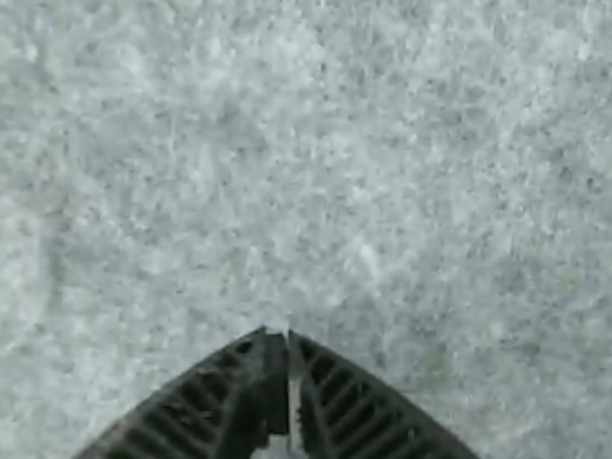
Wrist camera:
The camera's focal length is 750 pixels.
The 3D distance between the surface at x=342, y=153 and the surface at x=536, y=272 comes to 4 cm.
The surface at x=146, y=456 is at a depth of 10 cm.
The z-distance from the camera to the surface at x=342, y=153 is 13 cm.
